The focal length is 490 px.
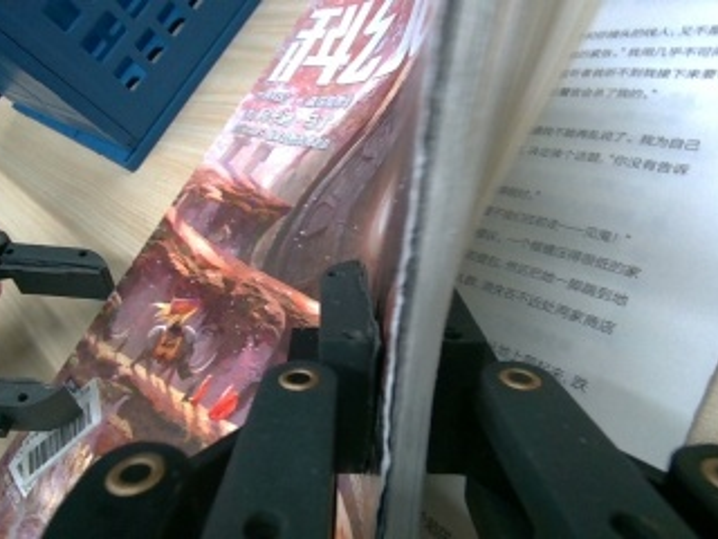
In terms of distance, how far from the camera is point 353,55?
196 mm

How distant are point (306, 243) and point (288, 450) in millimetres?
105

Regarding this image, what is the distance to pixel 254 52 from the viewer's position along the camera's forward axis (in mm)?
237

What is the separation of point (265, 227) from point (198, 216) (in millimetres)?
40

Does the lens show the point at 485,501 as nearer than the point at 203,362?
Yes

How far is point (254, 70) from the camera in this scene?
23.0 cm

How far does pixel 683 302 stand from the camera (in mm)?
103

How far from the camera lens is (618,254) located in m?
0.114

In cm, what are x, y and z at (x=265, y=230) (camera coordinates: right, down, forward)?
(-3.3, -1.4, 16.9)

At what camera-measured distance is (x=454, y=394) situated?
0.254 ft

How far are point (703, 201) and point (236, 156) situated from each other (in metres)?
0.159

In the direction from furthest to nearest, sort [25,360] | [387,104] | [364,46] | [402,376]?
[25,360] → [364,46] → [387,104] → [402,376]

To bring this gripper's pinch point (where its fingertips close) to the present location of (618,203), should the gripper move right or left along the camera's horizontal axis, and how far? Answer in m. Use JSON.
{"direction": "right", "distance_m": 0.058}

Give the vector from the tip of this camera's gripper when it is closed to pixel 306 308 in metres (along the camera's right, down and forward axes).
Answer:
(-0.018, 0.004, 0.022)

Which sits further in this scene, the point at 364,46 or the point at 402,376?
the point at 364,46

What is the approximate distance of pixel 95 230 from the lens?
0.237 meters

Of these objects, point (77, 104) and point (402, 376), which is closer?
point (402, 376)

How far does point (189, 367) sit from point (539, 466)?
0.416ft

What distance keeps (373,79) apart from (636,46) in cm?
8.4

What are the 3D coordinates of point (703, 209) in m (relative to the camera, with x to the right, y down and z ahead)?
(0.075, -0.013, 0.109)

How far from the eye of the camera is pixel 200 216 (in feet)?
0.629

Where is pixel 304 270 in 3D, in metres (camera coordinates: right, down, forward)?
(-0.017, 0.000, 0.146)

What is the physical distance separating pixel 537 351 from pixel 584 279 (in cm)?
2.0

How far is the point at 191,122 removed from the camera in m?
0.237

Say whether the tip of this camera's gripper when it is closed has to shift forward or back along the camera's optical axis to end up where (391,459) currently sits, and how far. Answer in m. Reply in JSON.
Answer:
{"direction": "back", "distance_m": 0.040}

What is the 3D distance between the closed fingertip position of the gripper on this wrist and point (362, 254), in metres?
0.022

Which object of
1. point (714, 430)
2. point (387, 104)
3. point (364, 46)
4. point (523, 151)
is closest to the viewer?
point (714, 430)
